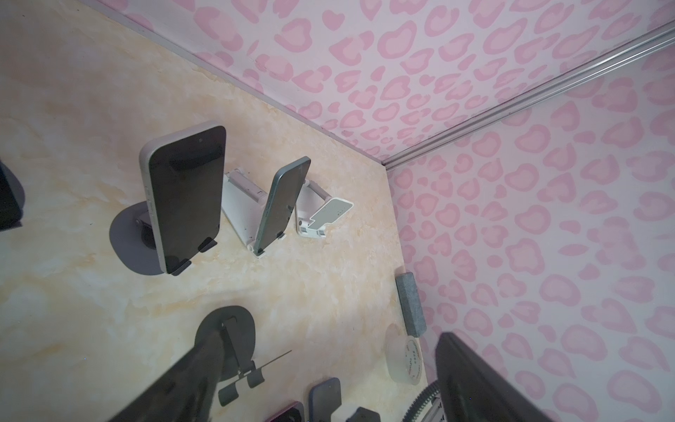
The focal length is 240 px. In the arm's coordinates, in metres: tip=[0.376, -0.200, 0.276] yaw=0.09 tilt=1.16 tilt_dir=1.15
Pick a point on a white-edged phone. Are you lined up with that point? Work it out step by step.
White-edged phone: at (181, 160)
Spot straight below the gripper: (143, 338)
Error right in the image: about -0.047 m (as if seen from straight overhead; perspective puts the point's pixel right of the landing spot)
Error up in the image: about 0.112 m
Image right, in the arm's axes = (cos(yaw), sin(yaw)) = (cos(0.09), sin(0.09)) = (0.996, 0.090)
Image up, in the arm's axes = (-sin(yaw), cos(yaw)) = (-0.090, 0.996)
Move = error right * image right + error up * image up = -0.047 * (0.996, 0.090) + 0.112 * (-0.090, 0.996) = (-0.057, 0.107) m
Goal = tip + move = (0.376, -0.200) + (-0.057, 0.107) = (0.319, -0.093) m
Length of the move = sqrt((-0.057)^2 + 0.107^2) = 0.121 m
Lined up (within 0.02 m)? 0.121 >= 0.02, so no
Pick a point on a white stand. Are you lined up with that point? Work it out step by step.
White stand: at (329, 210)
Spot straight below the gripper: (143, 338)
Error right in the image: about 0.210 m
Error up in the image: about 0.195 m
Image right, in the arm's axes = (cos(yaw), sin(yaw)) = (cos(0.09), sin(0.09)) = (0.996, 0.090)
Image up, in the arm's axes = (-sin(yaw), cos(yaw)) = (-0.090, 0.996)
Move = error right * image right + error up * image up = 0.210 * (0.996, 0.090) + 0.195 * (-0.090, 0.996) = (0.192, 0.213) m
Goal = tip + move = (0.376, -0.200) + (0.192, 0.213) = (0.568, 0.013) m
Length of the move = sqrt(0.192^2 + 0.213^2) = 0.287 m
Lined up (within 0.02 m)? 0.287 >= 0.02, so no
